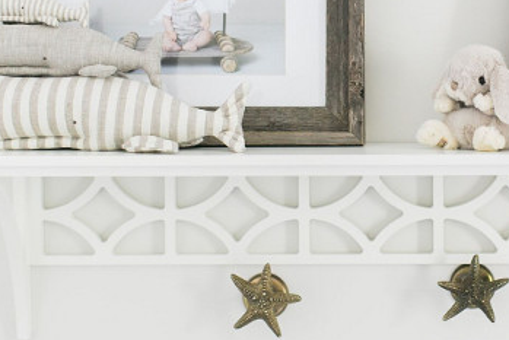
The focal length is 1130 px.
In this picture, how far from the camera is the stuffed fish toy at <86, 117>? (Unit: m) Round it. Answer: 1.4 meters
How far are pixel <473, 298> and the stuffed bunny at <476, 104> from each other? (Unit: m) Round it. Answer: 0.3 meters
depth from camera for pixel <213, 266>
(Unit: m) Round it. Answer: 1.6 meters
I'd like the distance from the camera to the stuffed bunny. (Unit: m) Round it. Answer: 1.5 meters
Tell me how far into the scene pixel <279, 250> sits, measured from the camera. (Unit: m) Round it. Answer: 1.6 meters
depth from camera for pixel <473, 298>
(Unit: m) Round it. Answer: 1.6 meters
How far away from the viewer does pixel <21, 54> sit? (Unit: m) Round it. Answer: 1.5 meters
